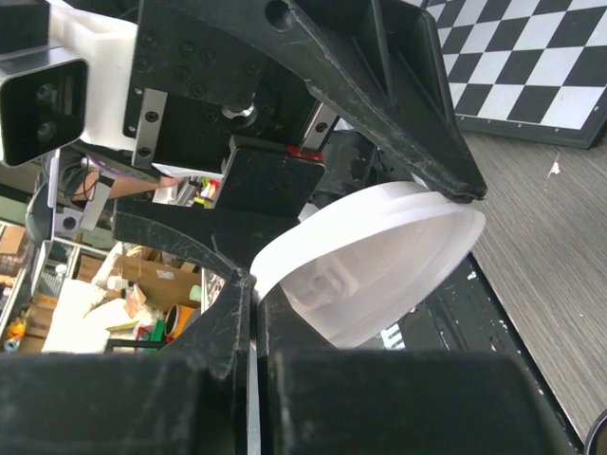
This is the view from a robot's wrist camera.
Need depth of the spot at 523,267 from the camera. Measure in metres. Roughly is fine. 0.37 metres
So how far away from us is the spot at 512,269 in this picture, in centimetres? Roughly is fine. 38 centimetres
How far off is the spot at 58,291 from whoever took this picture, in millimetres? 3485 millimetres
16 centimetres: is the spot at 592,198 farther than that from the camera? yes
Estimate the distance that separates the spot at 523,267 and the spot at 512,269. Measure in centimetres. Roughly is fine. 1 centimetre
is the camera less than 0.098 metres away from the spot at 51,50 no
